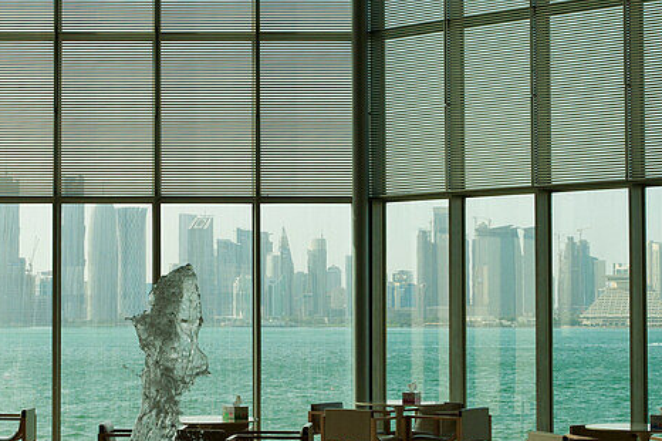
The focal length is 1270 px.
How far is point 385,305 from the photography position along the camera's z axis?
435 inches

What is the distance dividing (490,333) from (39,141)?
13.5 ft

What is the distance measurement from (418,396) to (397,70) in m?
2.89

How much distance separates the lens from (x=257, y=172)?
10.9 meters

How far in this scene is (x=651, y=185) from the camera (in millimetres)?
10060

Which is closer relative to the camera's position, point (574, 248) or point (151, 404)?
point (151, 404)

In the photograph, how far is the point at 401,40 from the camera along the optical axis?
36.2ft

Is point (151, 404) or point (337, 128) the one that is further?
point (337, 128)

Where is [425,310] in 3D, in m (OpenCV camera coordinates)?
(0.79, 0.77, 10.93)

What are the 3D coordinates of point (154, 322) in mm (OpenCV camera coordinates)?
(-963, 555, 6872)

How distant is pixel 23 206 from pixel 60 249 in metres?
0.49

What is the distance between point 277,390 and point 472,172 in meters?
17.5

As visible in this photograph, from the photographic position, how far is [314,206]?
1100 cm

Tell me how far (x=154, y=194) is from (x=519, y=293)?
3.14 m

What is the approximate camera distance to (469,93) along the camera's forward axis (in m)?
10.7

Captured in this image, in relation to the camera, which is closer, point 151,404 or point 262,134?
point 151,404

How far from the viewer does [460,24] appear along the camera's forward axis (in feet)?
35.4

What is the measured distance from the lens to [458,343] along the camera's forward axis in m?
10.7

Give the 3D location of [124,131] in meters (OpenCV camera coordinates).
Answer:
(-1.76, -0.76, 10.76)

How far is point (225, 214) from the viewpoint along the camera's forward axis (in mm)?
10971

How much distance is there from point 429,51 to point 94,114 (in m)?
2.88
